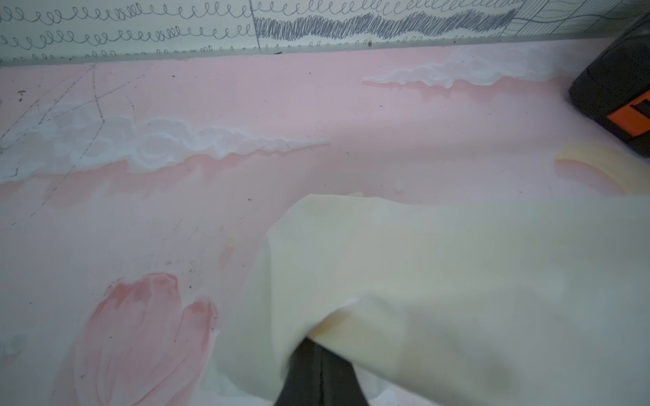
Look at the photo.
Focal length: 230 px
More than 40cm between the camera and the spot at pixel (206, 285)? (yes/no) No.
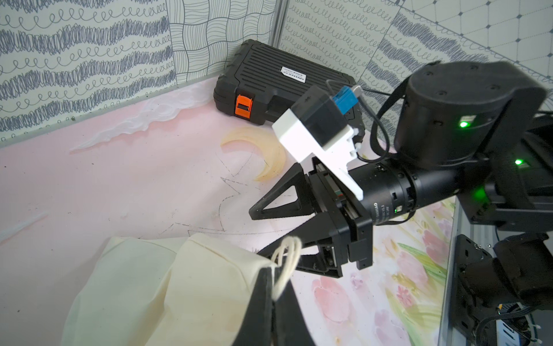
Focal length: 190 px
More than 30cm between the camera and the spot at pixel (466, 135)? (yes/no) No.
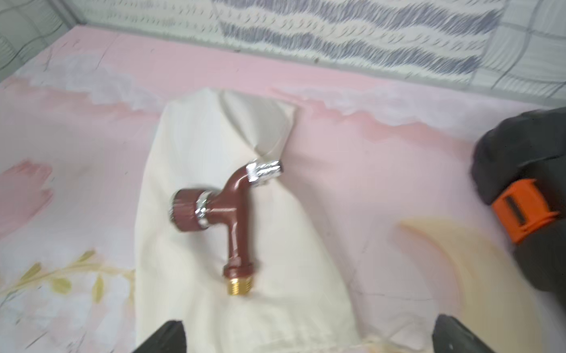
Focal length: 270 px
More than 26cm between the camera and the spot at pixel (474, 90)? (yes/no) Yes.
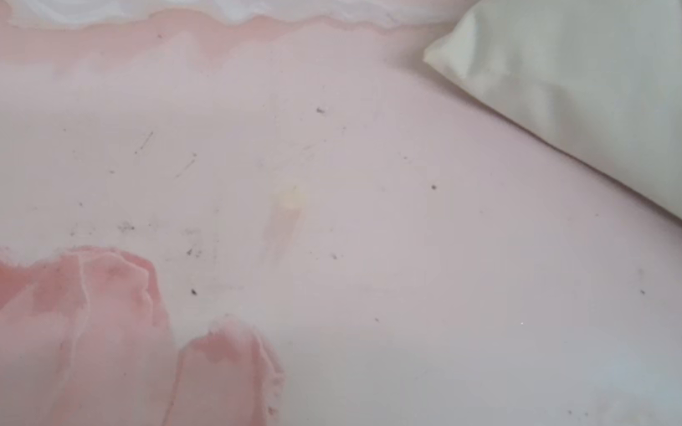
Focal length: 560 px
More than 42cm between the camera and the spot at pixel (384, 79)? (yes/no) No.
